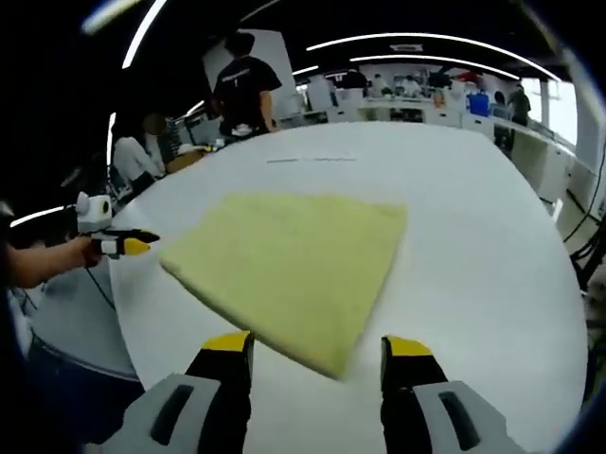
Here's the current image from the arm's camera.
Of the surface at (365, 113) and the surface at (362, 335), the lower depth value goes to the surface at (362, 335).
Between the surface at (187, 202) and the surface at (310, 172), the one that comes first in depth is the surface at (310, 172).
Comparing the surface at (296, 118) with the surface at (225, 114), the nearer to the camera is the surface at (225, 114).
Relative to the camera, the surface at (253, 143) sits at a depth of 1020 mm.
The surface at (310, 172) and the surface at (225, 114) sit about 1266 mm from each other.
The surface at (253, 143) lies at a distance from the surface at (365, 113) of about 1881 mm.
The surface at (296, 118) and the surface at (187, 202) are 2721 mm apart.
